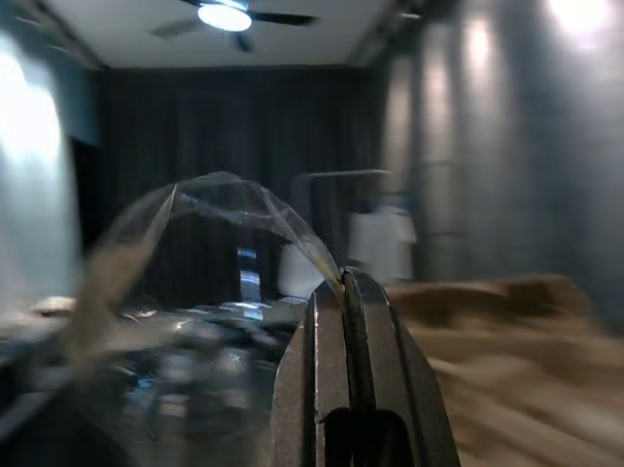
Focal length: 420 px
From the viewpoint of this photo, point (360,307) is 8.6 cm away.
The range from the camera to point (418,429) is 6.5 cm.
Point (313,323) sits 8.7 cm from the camera.
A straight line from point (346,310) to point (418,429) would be 2.9 cm long.
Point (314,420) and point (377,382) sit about 1.2 cm from each other.
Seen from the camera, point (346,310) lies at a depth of 9.0 cm.
